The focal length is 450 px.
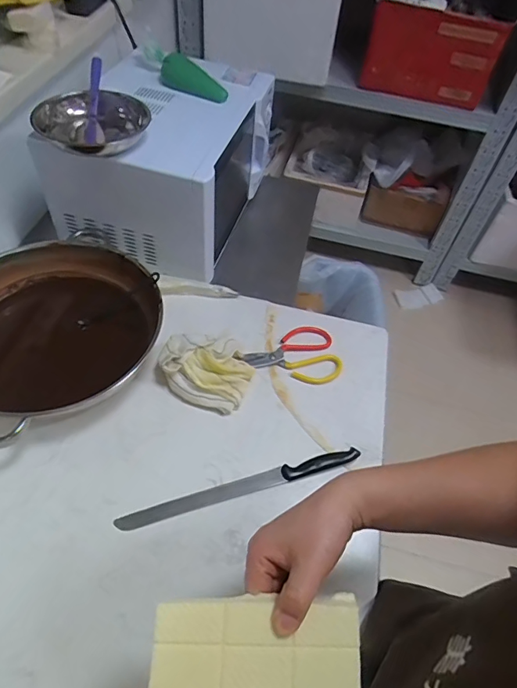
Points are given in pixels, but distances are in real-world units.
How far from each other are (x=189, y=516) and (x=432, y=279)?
72.26 inches

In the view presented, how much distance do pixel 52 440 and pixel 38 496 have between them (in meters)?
0.09

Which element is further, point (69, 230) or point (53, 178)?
point (69, 230)

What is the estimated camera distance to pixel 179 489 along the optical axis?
66.6 cm

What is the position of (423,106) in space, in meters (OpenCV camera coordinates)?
(0.537, -0.776, 1.461)

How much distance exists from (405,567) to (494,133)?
4.731ft

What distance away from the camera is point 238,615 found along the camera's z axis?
1.183 feet

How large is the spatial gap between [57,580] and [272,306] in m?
0.58

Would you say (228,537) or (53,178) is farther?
(53,178)

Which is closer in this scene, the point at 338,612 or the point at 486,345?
the point at 338,612

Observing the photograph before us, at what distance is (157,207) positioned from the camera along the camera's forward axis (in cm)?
79.1

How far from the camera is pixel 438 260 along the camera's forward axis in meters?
2.02

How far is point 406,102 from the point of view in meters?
1.46

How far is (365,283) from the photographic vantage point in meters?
1.37

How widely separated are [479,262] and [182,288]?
1.60 metres

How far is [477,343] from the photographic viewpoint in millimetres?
2012

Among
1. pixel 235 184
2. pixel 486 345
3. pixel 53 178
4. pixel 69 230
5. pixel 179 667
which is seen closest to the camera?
pixel 179 667

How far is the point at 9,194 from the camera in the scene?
35.96 inches

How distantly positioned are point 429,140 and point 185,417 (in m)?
1.45

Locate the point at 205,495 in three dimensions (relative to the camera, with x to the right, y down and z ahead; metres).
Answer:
(-0.077, 0.223, 0.659)

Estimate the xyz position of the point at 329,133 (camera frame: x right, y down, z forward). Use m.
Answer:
(0.294, -0.878, 1.868)

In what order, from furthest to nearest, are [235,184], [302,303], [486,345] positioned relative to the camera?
1. [486,345]
2. [302,303]
3. [235,184]

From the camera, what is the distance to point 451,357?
6.341 ft
